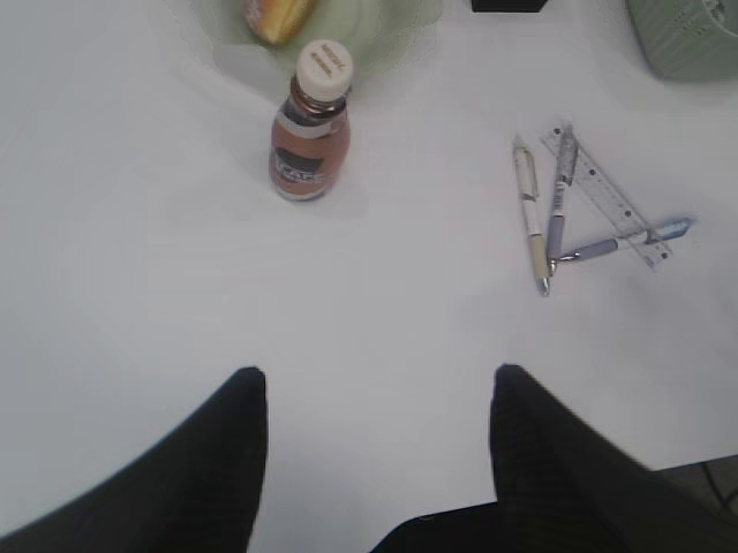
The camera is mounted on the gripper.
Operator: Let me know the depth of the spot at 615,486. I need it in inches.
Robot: It's roughly 3.0 in from the lens.
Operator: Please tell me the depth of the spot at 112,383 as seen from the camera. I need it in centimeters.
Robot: That's 41.4 cm.
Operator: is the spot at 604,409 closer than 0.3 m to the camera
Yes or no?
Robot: no
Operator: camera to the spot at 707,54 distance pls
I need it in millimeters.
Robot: Maybe 518 mm.
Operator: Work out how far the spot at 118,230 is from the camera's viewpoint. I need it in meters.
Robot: 0.440 m from the camera.
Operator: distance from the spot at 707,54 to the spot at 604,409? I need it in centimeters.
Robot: Approximately 33.3 cm.
